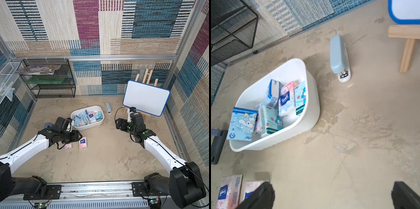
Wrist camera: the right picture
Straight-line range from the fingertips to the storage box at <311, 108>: 19.9 cm.
